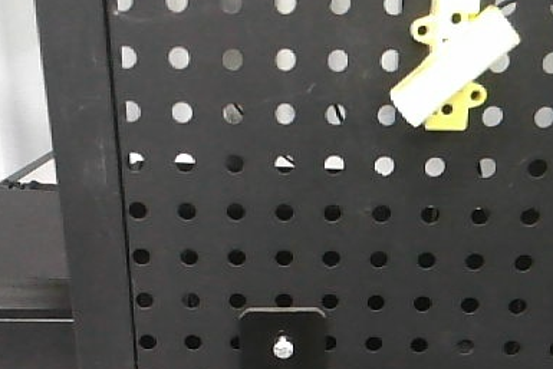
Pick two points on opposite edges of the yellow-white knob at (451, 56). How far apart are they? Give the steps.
Real span ≈ 3.8 cm
Opposite edges: (411, 123), (479, 10)
Apparent span = sqrt((479 - 411)^2 + (123 - 10)^2) = 132 px
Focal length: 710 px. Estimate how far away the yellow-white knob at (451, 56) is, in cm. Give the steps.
Distance from the camera = focal length * real span / apparent span = 710 * 3.8 / 132 = 20.4 cm
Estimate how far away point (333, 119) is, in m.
0.223
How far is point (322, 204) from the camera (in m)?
0.229
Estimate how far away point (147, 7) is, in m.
0.208
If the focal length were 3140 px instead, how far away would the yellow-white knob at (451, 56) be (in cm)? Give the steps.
Distance from the camera = focal length * real span / apparent span = 3140 * 3.8 / 132 = 90.4 cm
